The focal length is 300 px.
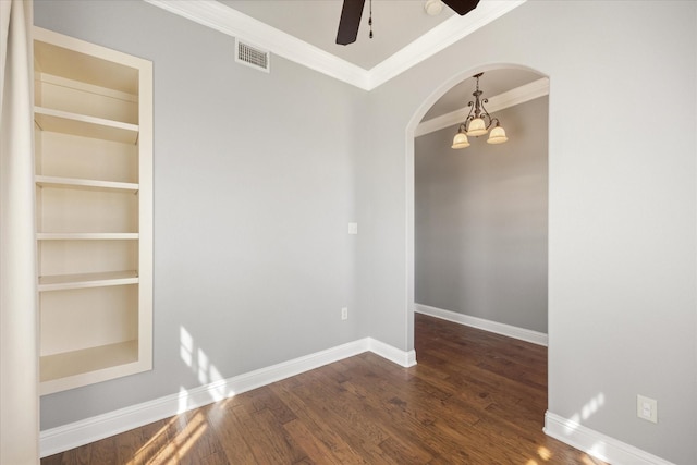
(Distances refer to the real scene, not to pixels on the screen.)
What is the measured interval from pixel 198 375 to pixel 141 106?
1900 millimetres

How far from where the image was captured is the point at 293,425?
199 cm

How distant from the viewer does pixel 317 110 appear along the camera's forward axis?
114 inches

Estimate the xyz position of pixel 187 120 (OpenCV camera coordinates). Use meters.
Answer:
(-1.15, -0.80, 2.16)

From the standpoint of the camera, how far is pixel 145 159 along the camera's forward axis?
1977mm

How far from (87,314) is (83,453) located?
83 centimetres

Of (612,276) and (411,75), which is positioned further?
(411,75)

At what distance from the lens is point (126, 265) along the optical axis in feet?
7.37

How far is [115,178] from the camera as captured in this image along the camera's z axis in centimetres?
220

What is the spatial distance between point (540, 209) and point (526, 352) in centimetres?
155

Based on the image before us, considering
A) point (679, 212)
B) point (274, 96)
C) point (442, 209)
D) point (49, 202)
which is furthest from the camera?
point (442, 209)

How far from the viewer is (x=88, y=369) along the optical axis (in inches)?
71.7

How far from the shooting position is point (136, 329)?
2252mm

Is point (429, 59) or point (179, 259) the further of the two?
point (429, 59)

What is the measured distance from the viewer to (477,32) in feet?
7.51

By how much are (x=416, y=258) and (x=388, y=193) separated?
2089 millimetres

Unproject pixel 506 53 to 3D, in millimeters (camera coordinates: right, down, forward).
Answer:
(1116, -1258, 2127)

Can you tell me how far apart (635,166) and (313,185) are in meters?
2.25

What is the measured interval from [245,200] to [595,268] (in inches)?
94.8

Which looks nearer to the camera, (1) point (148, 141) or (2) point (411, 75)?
(1) point (148, 141)

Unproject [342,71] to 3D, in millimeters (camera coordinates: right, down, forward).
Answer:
(-60, -1616, 3029)

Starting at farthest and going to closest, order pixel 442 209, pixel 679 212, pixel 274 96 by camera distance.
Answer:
1. pixel 442 209
2. pixel 274 96
3. pixel 679 212

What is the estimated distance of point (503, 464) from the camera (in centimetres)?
164
